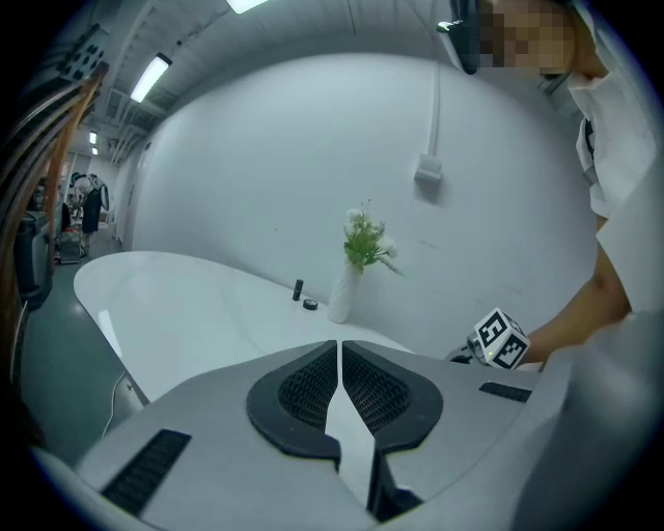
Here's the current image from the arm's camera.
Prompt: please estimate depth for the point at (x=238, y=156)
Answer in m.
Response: Roughly 0.664 m from the viewpoint.

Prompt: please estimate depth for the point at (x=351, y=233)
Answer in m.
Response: Roughly 0.411 m from the viewpoint.

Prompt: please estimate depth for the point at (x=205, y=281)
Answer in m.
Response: Roughly 0.426 m from the viewpoint.

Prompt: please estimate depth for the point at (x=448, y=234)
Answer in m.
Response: Roughly 0.479 m from the viewpoint.

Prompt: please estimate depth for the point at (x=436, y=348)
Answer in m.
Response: Roughly 0.498 m from the viewpoint.

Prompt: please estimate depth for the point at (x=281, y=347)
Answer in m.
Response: Roughly 0.290 m from the viewpoint.

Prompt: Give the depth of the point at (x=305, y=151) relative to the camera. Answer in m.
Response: Close to 0.580 m.

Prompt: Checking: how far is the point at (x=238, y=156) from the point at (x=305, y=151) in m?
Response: Best guess: 0.417 m.

